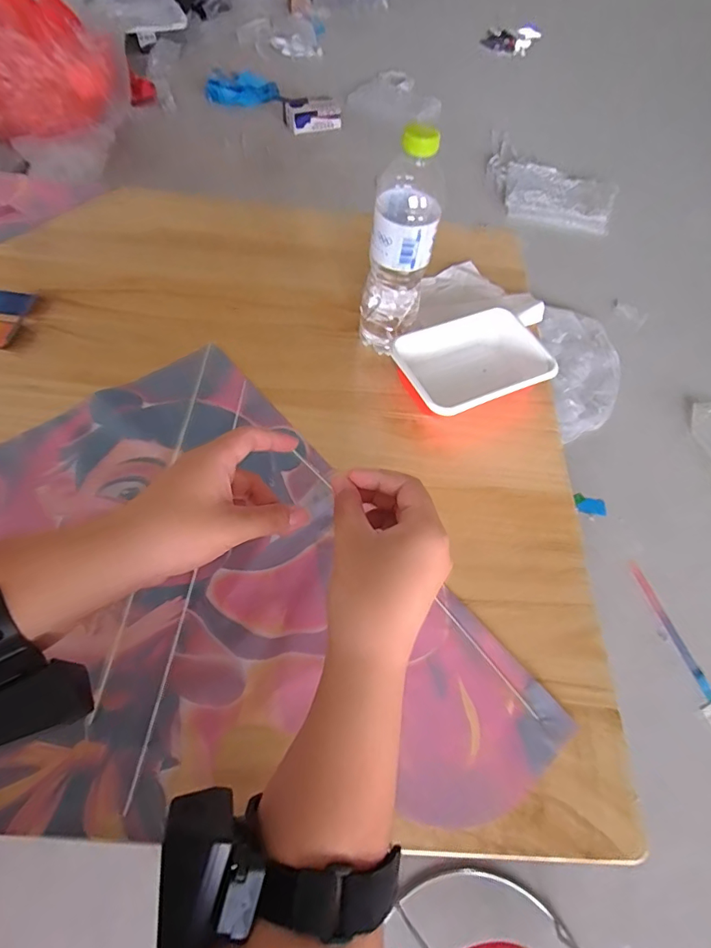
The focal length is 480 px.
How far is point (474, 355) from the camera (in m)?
0.494
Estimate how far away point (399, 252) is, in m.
0.446
